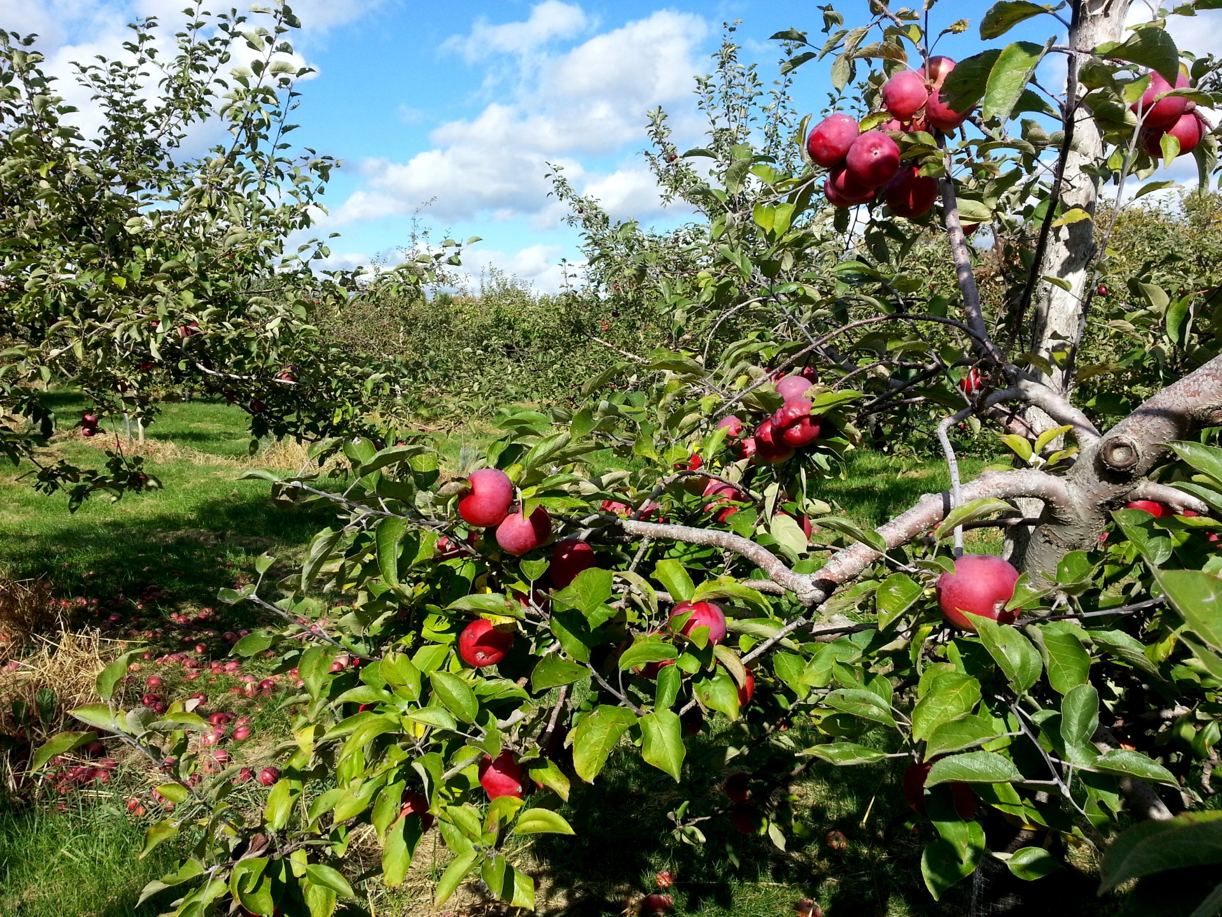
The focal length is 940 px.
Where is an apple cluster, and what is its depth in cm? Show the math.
Location: (880, 149)
Opposite edges: (834, 206), (953, 61)
Apparent span = √((953 - 834)² + (206 - 61)²) = 188 px
Actual span ≈ 20.0 cm
Distance from the camera = focal length · actual span / apparent span = 940 · 20.0 / 188 = 100.0 cm
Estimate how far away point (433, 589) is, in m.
0.97
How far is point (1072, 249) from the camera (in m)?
1.14
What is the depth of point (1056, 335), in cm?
118.0
